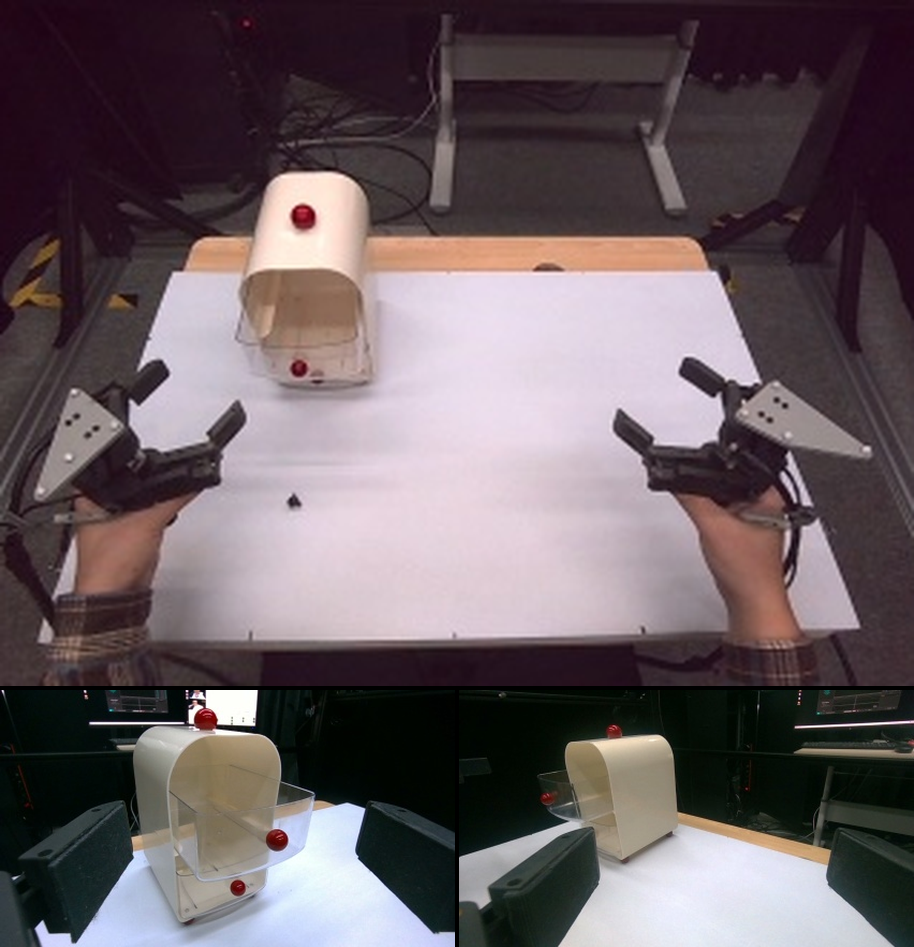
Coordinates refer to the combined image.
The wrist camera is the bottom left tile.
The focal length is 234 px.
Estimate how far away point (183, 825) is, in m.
0.186
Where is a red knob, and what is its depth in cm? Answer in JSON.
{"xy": [278, 840], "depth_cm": 17.8}
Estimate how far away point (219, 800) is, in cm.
35.6
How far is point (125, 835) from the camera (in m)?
0.087
